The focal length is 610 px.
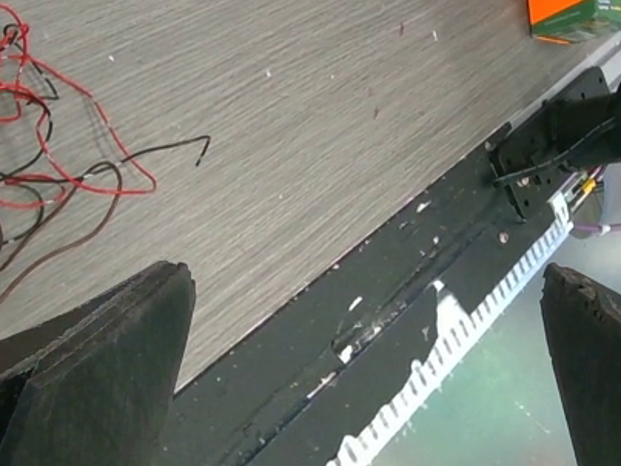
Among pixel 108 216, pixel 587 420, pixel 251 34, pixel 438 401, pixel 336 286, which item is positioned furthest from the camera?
pixel 438 401

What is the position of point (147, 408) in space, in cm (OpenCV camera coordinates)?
(-3.2, 3.4, 12.5)

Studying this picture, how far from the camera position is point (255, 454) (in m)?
0.369

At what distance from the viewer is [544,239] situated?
1.741ft

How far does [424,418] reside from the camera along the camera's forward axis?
0.444 meters

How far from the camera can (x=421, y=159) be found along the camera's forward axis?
45.1 cm

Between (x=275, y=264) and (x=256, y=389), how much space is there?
0.075 metres

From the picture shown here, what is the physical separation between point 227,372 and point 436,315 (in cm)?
17.1

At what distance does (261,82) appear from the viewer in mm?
378

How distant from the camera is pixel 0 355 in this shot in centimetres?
9.3

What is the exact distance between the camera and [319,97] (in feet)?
1.317

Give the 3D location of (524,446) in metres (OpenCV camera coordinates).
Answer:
(0.182, 0.181, 0.504)

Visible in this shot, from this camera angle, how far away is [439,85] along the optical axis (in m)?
0.465

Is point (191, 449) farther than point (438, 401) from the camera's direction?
No

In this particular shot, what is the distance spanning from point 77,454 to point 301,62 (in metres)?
0.332

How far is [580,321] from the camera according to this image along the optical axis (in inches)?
4.64

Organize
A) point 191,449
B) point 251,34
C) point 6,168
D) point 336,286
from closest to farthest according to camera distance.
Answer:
point 6,168 < point 191,449 < point 251,34 < point 336,286

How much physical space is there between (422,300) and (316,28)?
0.682 ft

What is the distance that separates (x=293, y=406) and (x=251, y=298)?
74 mm

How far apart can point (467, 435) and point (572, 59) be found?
14.63 inches

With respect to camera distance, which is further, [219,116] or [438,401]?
[438,401]

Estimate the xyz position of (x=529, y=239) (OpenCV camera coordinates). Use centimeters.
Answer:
(19.4, 0.6, 51.9)

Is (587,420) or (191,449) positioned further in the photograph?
(191,449)
